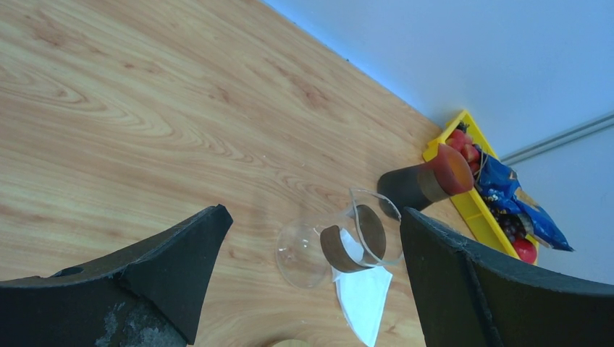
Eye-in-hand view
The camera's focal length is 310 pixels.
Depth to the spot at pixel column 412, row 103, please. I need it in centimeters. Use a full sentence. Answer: In this image, the depth of the spot at pixel column 412, row 103 is roughly 76.3 cm.
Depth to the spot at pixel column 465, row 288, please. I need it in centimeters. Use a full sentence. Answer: In this image, the depth of the spot at pixel column 465, row 288 is roughly 8.6 cm.
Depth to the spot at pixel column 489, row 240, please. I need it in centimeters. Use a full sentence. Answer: In this image, the depth of the spot at pixel column 489, row 240 is roughly 67.9 cm.
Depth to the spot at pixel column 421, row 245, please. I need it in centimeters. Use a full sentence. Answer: In this image, the depth of the spot at pixel column 421, row 245 is roughly 12.0 cm.
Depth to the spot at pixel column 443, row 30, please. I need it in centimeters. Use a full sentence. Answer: In this image, the depth of the spot at pixel column 443, row 30 is roughly 61.6 cm.
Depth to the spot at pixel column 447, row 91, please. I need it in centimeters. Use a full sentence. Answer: In this image, the depth of the spot at pixel column 447, row 91 is roughly 75.2 cm.
